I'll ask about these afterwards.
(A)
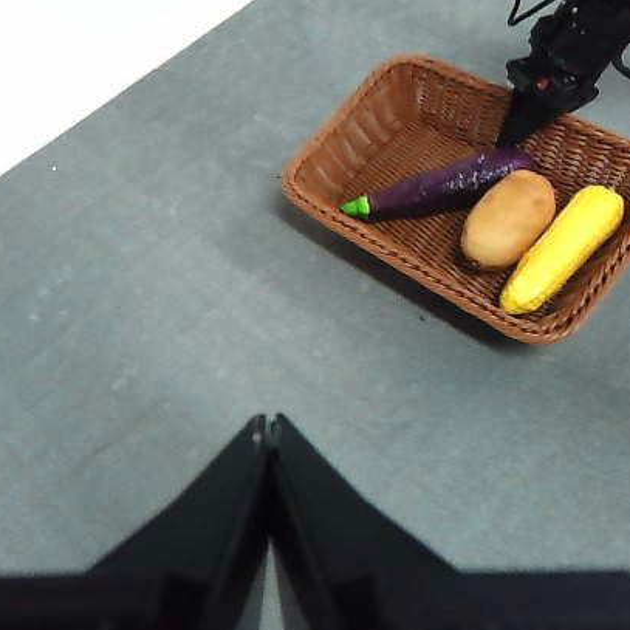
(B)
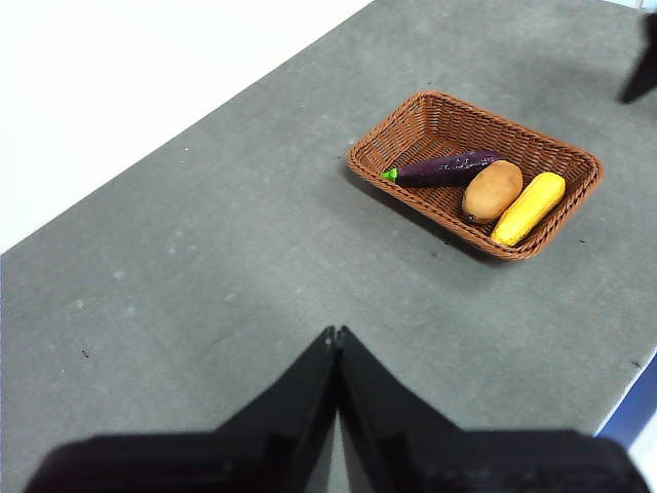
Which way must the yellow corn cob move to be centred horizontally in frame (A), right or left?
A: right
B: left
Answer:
B
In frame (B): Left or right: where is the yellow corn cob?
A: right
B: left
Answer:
A
